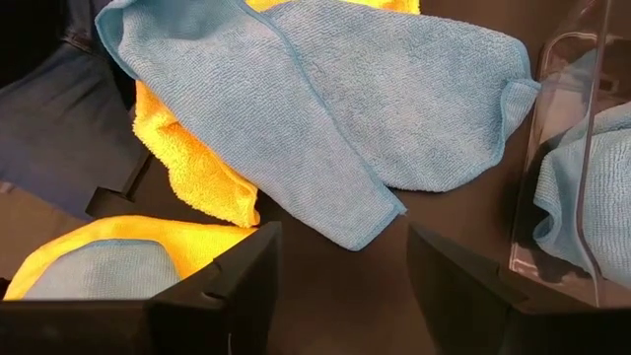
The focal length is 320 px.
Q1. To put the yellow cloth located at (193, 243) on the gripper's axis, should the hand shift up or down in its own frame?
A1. down

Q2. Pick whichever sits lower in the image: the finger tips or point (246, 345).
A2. point (246, 345)

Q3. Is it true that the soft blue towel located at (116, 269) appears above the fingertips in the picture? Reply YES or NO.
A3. NO

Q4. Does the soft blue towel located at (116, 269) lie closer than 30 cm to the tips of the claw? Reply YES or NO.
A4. YES

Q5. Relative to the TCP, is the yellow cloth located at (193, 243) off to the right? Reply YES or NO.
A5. NO

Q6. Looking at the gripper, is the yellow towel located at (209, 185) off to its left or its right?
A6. left

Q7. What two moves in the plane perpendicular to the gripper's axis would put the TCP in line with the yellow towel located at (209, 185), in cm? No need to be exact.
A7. left 10 and down 4

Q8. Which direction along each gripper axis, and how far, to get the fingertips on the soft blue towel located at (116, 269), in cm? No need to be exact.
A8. left 15, down 8 and forward 9

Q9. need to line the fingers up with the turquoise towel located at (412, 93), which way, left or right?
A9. right

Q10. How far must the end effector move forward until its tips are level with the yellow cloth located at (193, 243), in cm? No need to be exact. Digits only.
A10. 13

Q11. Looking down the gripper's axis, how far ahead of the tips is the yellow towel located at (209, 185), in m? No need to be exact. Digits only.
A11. 0.14

